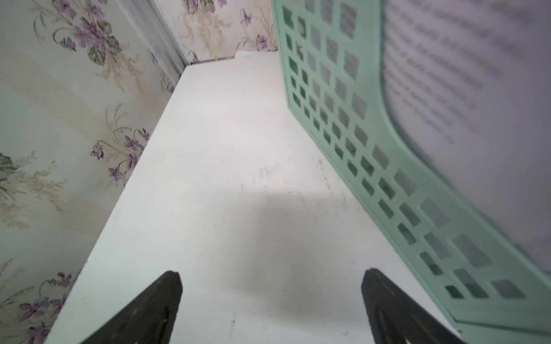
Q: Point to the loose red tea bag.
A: There isn't a loose red tea bag in this view.
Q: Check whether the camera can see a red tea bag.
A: No
